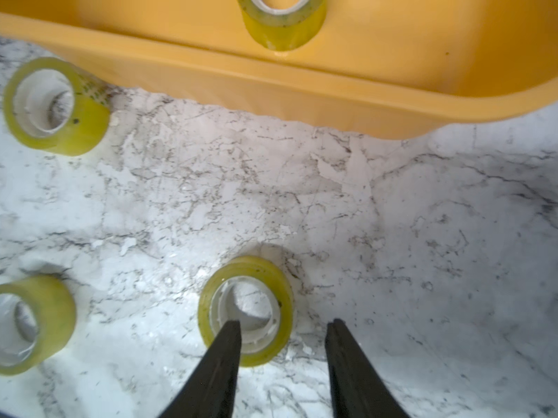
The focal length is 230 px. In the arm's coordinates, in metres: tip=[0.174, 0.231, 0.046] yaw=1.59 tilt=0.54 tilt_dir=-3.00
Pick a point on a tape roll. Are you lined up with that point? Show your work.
Tape roll: pixel (246, 275)
Going straight down, the gripper lands at: (289, 315)
Error right in the image ≈ -0.023 m
Error up in the image ≈ 0.018 m
Image right, in the arm's axes = (cos(yaw), sin(yaw)) = (cos(1.59), sin(1.59)) = (-0.019, 1.000)
Image up, in the arm's axes = (-sin(yaw), cos(yaw)) = (-1.000, -0.019)
Move = error right × image right + error up × image up = -0.023 × (-0.019, 1.000) + 0.018 × (-1.000, -0.019) = (-0.018, -0.023) m
Target = tip + move = (0.174, 0.231) + (-0.018, -0.023) = (0.156, 0.208) m
Distance to move = √((-0.018)² + (-0.023)²) = 0.029 m
Lined up (within 0.02 m)? 0.029 ≥ 0.02, so no
